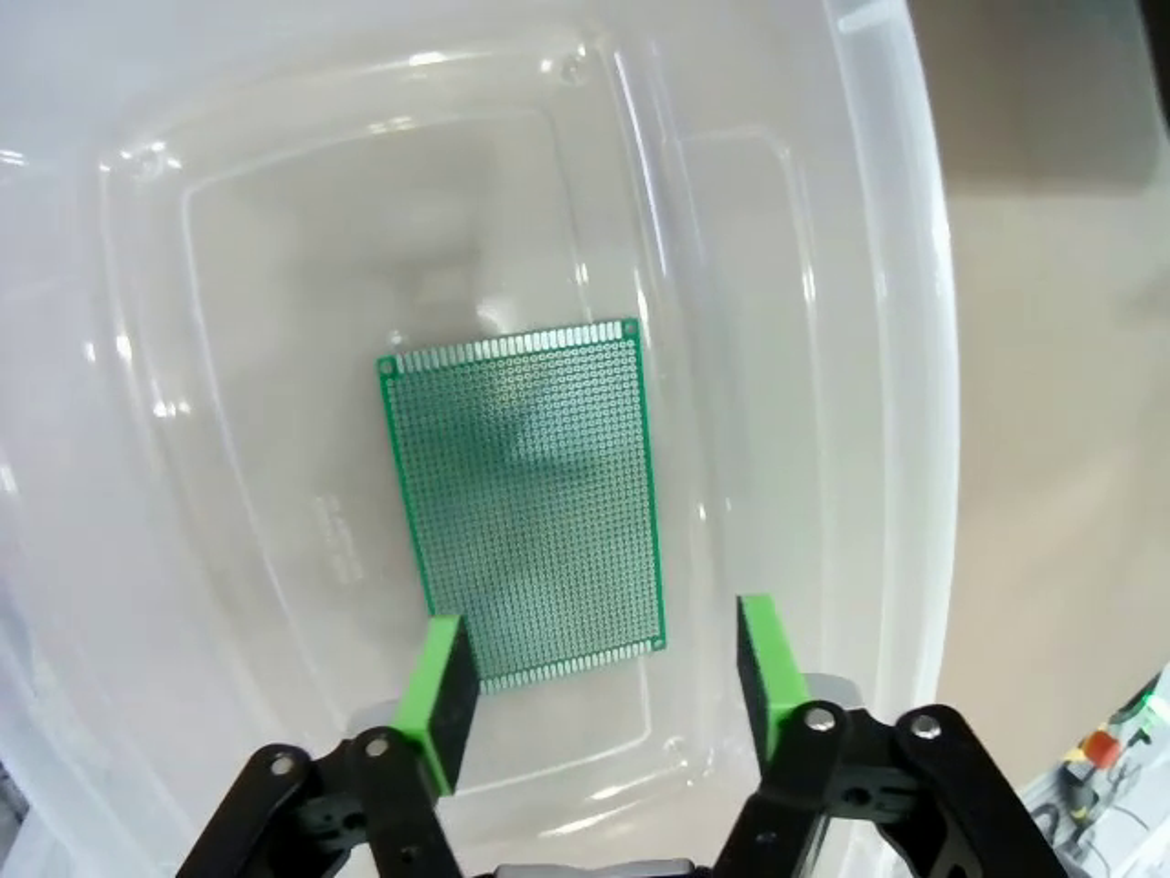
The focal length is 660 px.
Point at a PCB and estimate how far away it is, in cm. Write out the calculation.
Pixel: (523, 502)
Edges: (410, 529), (653, 487)
Size in the image = sqrt((653 - 410)^2 + (529 - 487)^2) = 247 px
Real size ≈ 8.1 cm
Depth = focal length * real size / size in the image = 660 * 8.1 / 247 = 21.6 cm
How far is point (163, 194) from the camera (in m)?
0.16
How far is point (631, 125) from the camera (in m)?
0.19
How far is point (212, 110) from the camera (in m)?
0.16
